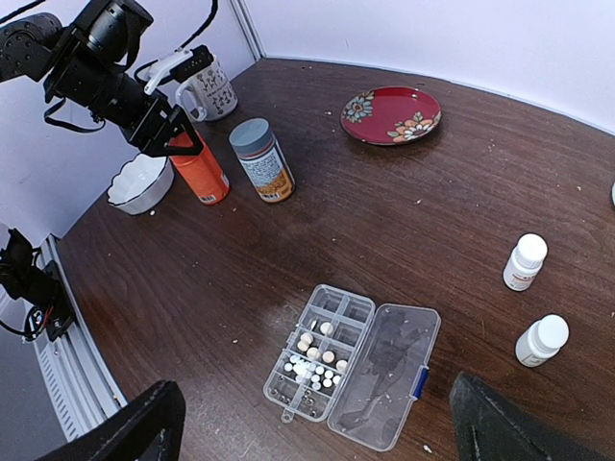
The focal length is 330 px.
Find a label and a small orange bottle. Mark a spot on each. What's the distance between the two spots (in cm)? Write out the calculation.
Label: pixel (267, 172), depth ~ 39.6 cm
Small orange bottle: pixel (202, 172), depth ~ 43.0 cm
Gap in the image plane ~ 9.8 cm
Depth gap = 43.0 - 39.6 = 3.4 cm
Straight-line distance = sqrt(gap in the image plane**2 + depth gap**2) = sqrt(9.8**2 + 3.4**2) = 10.4 cm
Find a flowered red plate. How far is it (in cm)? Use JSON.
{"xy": [389, 115], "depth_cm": 48.4}
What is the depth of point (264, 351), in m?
0.319
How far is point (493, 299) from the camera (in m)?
0.285
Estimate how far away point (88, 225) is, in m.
0.558
